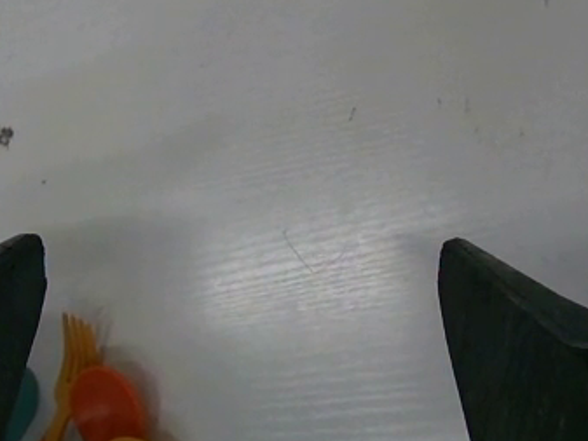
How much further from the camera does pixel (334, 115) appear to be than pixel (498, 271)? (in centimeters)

16.2 centimetres

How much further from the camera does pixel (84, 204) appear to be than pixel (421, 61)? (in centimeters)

6.6 centimetres

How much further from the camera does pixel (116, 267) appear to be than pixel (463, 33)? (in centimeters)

6.3 centimetres

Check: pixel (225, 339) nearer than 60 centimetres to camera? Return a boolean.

True

